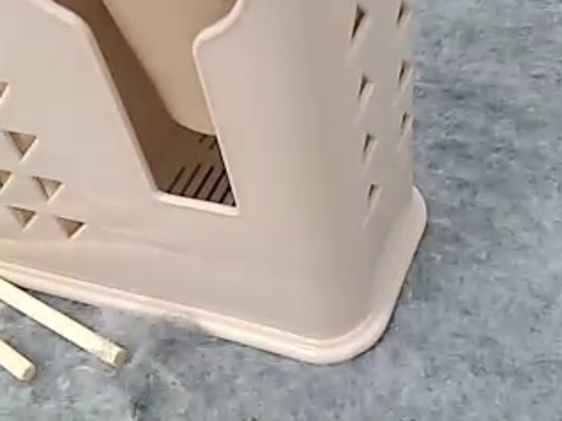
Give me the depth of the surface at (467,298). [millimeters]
225 millimeters
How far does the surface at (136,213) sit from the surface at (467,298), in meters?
0.095 meters
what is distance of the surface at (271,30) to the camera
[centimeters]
14.8 centimeters
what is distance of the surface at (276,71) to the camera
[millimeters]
153 millimeters
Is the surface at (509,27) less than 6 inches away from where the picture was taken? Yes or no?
No
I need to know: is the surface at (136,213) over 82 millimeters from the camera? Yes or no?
Yes
